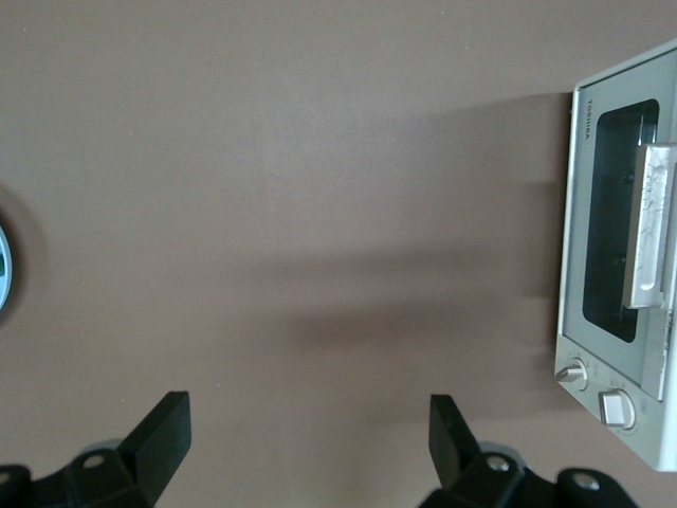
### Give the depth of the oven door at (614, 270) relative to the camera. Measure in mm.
Roughly 406 millimetres.

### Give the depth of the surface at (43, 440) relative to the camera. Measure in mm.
Roughly 558 millimetres.

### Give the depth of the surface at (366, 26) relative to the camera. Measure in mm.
Roughly 477 millimetres.

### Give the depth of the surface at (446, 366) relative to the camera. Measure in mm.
Roughly 546 millimetres.

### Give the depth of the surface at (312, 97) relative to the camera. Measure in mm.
Roughly 489 millimetres.

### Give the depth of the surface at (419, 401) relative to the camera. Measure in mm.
Roughly 554 millimetres.

